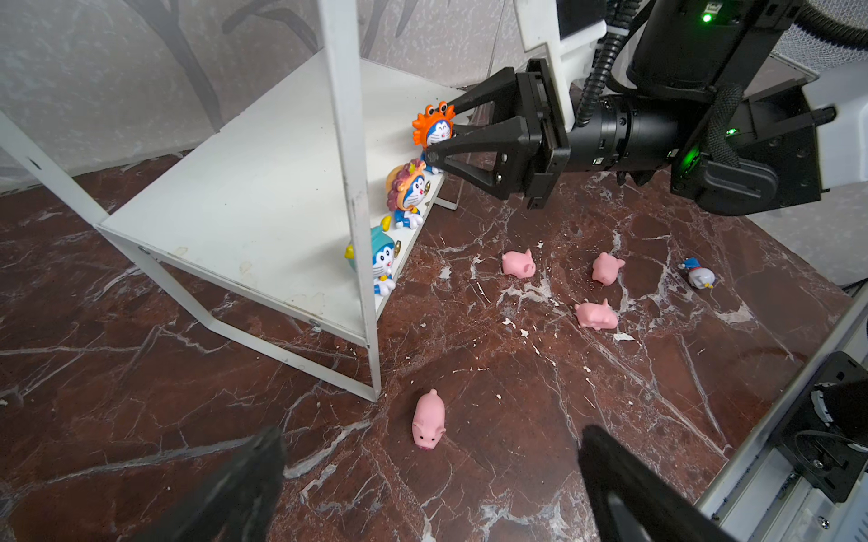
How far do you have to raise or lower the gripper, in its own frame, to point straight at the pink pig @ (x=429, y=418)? 16.7 cm down
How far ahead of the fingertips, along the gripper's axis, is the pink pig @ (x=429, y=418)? approx. 14.3 cm
